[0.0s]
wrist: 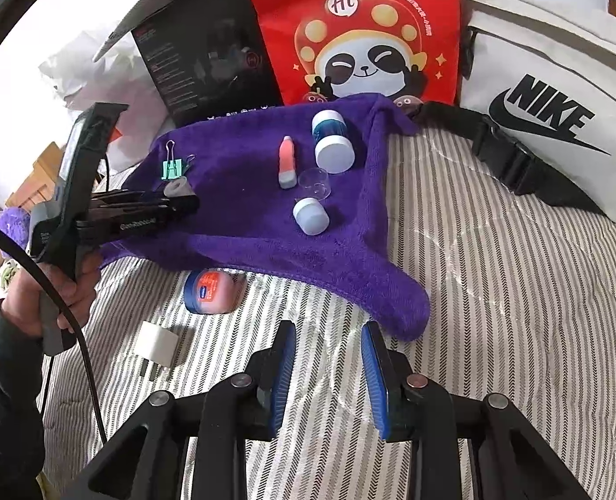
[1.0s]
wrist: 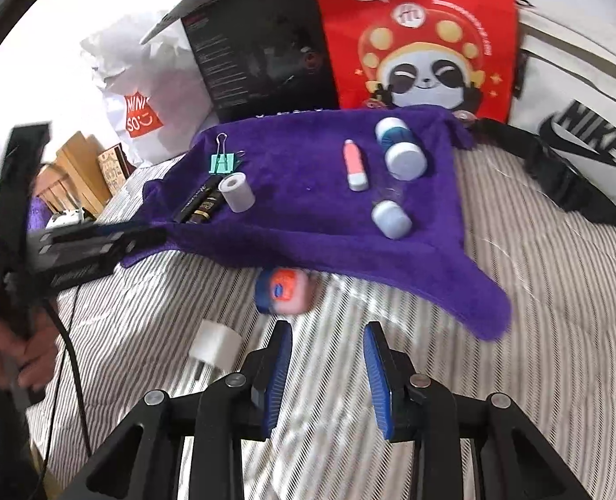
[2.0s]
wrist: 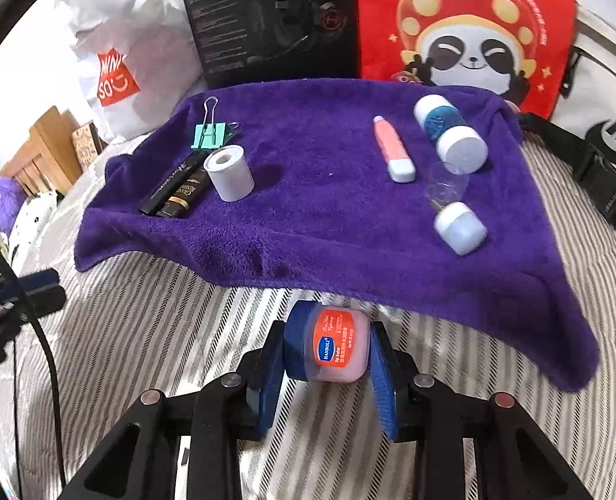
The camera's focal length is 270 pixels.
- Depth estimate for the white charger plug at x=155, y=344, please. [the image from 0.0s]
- 17.0 cm
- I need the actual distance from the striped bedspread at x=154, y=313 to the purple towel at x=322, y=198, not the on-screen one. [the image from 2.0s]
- 13.4 cm
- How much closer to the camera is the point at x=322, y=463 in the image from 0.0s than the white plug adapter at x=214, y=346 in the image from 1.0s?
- 4.1 cm
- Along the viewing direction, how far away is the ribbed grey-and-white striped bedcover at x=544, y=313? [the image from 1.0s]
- 13.6 cm
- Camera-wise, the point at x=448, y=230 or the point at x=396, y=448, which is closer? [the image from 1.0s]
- the point at x=396, y=448
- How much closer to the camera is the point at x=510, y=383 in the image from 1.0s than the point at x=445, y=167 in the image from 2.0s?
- 5.2 cm
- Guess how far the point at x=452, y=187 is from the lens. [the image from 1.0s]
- 18.5 cm
